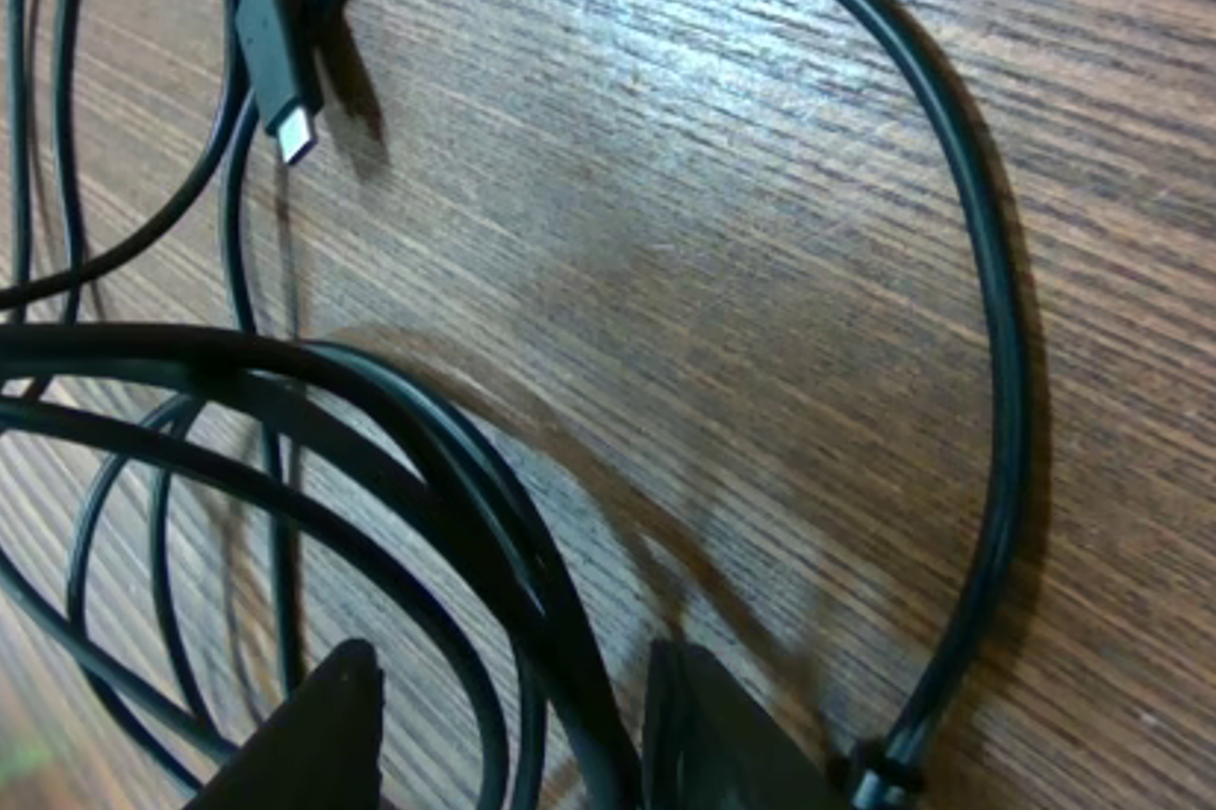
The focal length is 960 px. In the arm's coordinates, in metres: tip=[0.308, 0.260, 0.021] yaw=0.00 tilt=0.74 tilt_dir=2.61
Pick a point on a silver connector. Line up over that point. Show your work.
Silver connector: at (295, 122)
Spot straight below the gripper: (692, 594)
Offset right in the picture ≈ -0.067 m
Offset up in the picture ≈ 0.064 m
Picture right, in the arm's axes = (cos(yaw), sin(yaw)) = (cos(0.00), sin(0.00)) = (1.000, 0.000)
Picture up, in the arm's axes = (-sin(yaw), cos(yaw)) = (0.000, 1.000)
Move = offset right × picture right + offset up × picture up = -0.067 × (1.000, 0.000) + 0.064 × (0.000, 1.000) = (-0.067, 0.064) m
Target = tip + move = (0.308, 0.260) + (-0.067, 0.064) = (0.241, 0.324) m
Distance to move = √((-0.067)² + 0.064²) = 0.093 m
Lined up before moving (within 0.02 m)? 0.093 ≥ 0.02, so no
